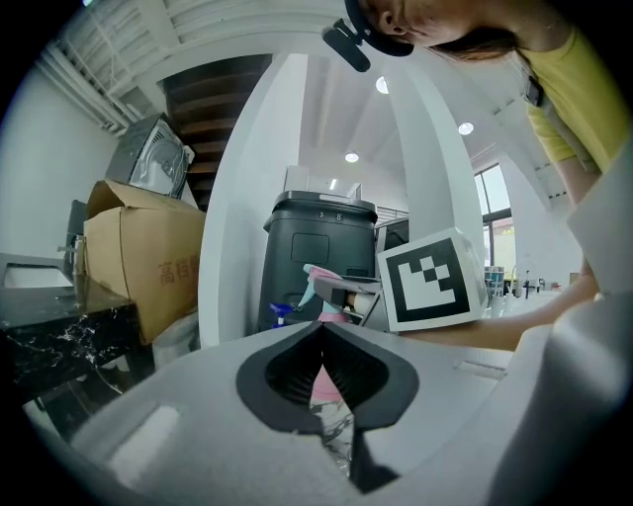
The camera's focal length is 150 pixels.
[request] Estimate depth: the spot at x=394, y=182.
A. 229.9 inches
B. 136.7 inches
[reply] A
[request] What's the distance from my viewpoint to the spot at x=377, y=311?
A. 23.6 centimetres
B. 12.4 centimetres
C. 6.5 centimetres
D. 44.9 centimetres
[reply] B
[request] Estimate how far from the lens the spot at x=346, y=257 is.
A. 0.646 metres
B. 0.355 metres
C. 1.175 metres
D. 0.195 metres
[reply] A
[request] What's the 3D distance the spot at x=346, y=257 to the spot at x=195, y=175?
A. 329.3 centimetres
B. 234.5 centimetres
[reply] B
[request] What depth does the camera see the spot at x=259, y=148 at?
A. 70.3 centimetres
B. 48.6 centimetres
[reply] A
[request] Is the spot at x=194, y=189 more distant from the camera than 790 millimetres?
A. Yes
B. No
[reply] A
